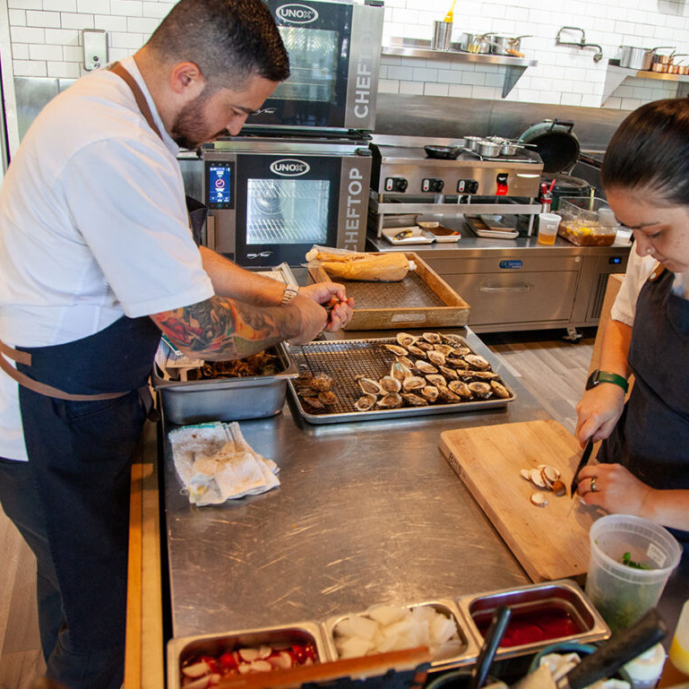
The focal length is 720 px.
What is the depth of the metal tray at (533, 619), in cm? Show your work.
Edges: (472, 635), (599, 614)
Real span ≈ 22.3 cm
Apparent span = √((599 − 472)² + (635 − 614)²) = 129 px
Depth = focal length × real span ÷ apparent span = 720 × 22.3 ÷ 129 = 124.5 cm
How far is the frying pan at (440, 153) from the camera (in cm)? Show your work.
Edges: (424, 149), (461, 152)
Real span ≈ 24.8 cm
Apparent span = √((461 − 424)² + (152 − 149)²) = 37 px
Depth = focal length × real span ÷ apparent span = 720 × 24.8 ÷ 37 = 482.6 cm
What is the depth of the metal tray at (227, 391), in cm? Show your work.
Edges: (158, 398), (297, 374)
Real span ≈ 35.8 cm
Apparent span = √((297 − 158)² + (398 − 374)²) = 141 px
Depth = focal length × real span ÷ apparent span = 720 × 35.8 ÷ 141 = 182.8 cm
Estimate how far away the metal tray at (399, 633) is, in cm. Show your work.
Edges: (329, 643), (469, 631)
Real span ≈ 22.2 cm
Apparent span = √((469 − 329)² + (643 − 631)²) = 141 px
Depth = focal length × real span ÷ apparent span = 720 × 22.2 ÷ 141 = 113.4 cm
